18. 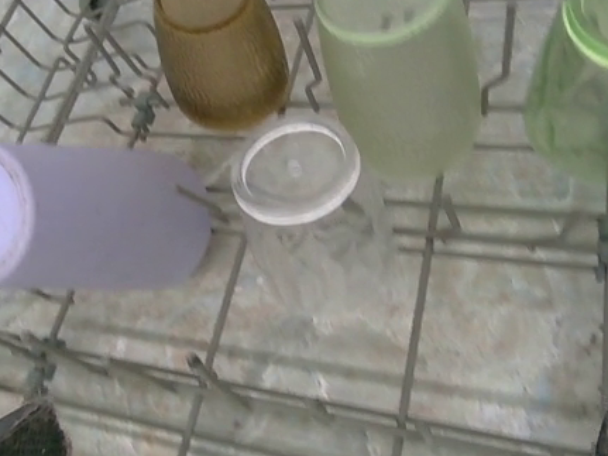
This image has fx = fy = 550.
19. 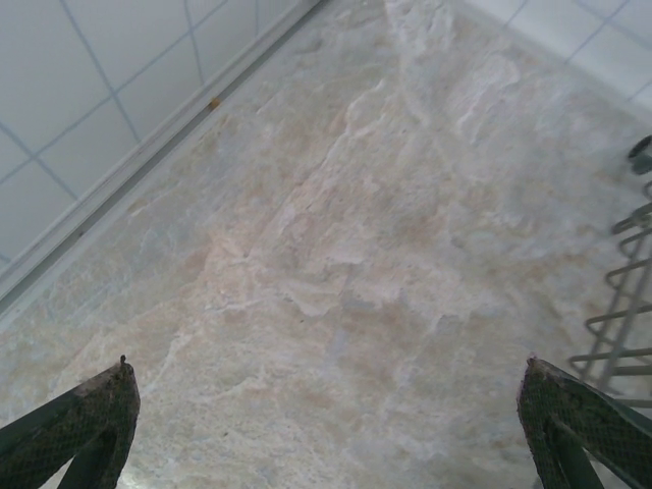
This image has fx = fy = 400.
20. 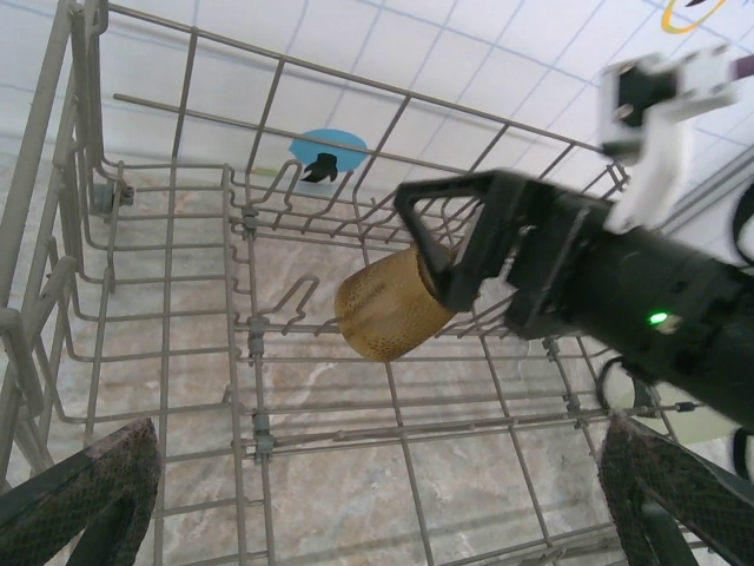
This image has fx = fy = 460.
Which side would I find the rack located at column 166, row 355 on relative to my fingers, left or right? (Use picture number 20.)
left
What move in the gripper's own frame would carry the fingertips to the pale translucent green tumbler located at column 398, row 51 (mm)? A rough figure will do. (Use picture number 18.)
right by 28 / up by 40 / forward by 159
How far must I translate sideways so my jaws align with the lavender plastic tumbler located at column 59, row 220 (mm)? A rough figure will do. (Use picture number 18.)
left by 112
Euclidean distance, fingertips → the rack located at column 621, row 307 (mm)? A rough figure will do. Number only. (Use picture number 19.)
314
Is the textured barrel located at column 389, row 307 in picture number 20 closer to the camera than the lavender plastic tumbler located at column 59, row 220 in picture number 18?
No.
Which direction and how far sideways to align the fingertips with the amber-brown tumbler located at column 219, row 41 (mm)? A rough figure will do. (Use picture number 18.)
left by 54
